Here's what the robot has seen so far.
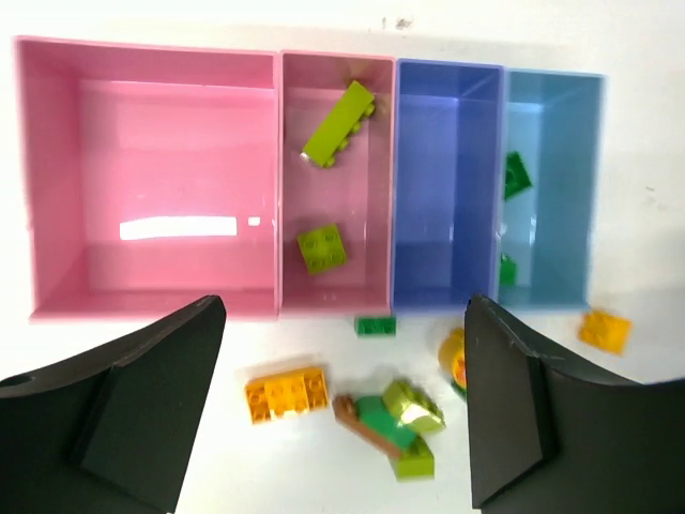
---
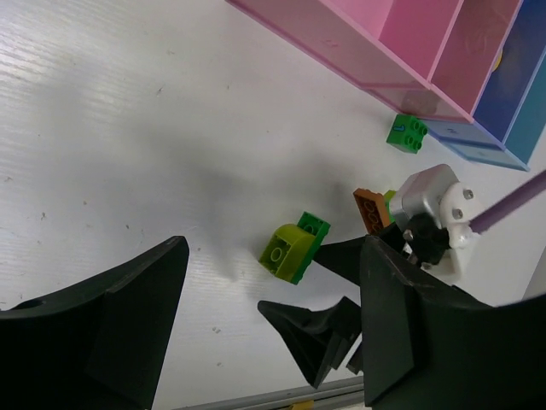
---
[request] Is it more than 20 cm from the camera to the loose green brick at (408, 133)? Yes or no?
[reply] yes
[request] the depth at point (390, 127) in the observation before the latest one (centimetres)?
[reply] I'd estimate 27.4 cm.
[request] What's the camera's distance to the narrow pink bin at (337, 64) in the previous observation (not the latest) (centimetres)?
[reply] It's roughly 27.7 cm from the lens.
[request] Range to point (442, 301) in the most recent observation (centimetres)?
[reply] 7.3 cm or so.
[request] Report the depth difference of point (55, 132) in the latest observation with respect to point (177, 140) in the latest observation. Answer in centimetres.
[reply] Looks like -4.0 cm.
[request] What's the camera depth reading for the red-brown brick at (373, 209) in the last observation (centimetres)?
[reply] 34.5 cm, roughly.
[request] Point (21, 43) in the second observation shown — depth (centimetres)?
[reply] Depth: 18.5 cm.
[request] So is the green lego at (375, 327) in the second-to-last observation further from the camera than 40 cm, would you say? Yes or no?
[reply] no
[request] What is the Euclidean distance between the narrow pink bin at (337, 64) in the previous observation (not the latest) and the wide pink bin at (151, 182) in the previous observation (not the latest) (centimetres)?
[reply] Roughly 16.5 cm.
